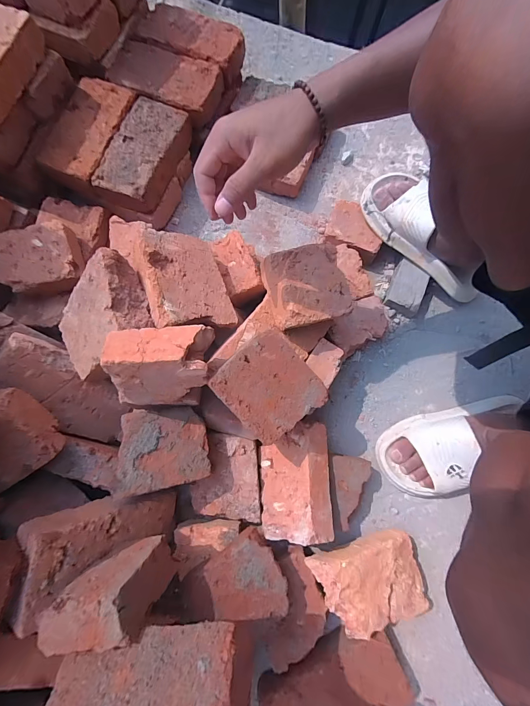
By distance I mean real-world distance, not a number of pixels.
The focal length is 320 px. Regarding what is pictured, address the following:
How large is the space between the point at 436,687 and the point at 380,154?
2.973 ft

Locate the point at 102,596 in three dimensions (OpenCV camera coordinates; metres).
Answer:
(-0.154, 0.231, 0.300)

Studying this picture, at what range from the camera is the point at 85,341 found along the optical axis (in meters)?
0.419

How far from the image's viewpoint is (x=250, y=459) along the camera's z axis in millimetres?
481

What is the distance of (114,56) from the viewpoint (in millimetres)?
579

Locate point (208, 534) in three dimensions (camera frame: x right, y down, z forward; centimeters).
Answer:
(-8.3, 26.7, 46.5)

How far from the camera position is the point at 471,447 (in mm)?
460

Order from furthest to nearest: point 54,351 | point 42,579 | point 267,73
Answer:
point 267,73
point 54,351
point 42,579

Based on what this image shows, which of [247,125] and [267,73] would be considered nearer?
[247,125]

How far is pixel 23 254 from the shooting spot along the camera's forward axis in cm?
49.9

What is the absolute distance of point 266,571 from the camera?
41.7 cm

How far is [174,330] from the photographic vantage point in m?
0.360

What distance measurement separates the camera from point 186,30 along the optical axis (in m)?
0.586

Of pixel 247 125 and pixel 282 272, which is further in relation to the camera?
pixel 282 272

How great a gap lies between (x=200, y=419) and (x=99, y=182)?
430 millimetres

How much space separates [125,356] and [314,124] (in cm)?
28.6

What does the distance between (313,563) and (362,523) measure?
112mm

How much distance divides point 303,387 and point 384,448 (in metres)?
0.217

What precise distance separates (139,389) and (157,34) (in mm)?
678

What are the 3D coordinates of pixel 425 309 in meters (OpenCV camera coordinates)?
(0.291, -0.079, 0.573)

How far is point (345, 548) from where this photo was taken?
0.467 metres

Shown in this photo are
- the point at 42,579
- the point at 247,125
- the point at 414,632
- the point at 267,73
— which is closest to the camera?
the point at 247,125
